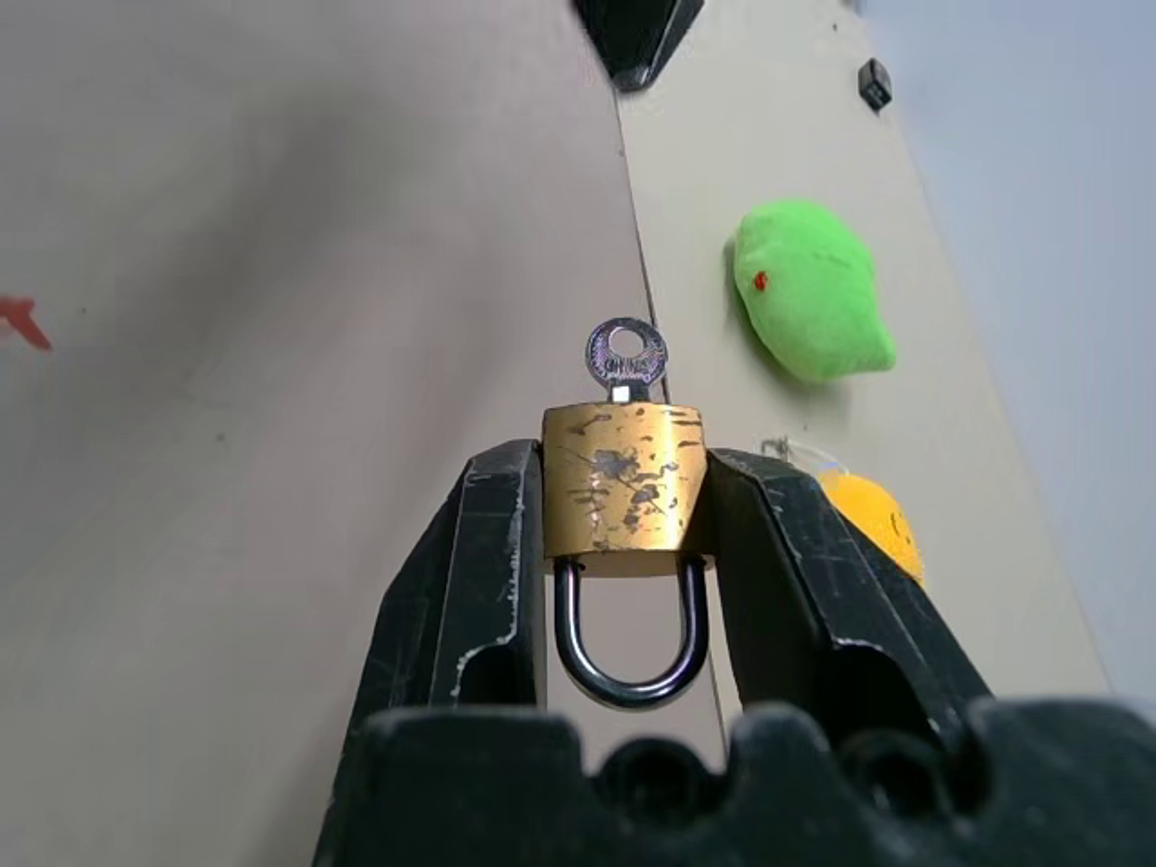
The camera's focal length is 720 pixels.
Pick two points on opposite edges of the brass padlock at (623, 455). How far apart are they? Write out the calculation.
Real size: about 5.8 cm
Endpoints: (622, 318), (626, 707)
Apparent size = sqrt((626 - 622)^2 + (707 - 318)^2) = 389 px
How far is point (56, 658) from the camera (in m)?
0.142
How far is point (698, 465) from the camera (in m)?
0.099
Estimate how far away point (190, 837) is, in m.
0.144
